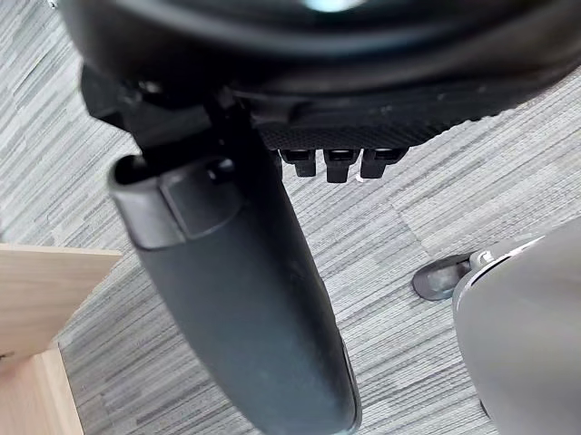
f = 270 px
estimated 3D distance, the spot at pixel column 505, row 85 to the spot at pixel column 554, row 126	649 mm
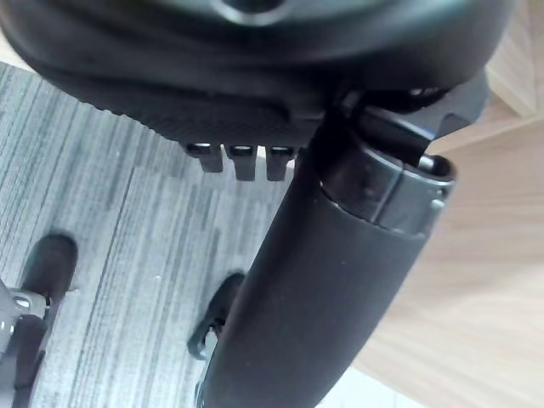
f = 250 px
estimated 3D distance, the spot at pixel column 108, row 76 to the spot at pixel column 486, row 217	512 mm
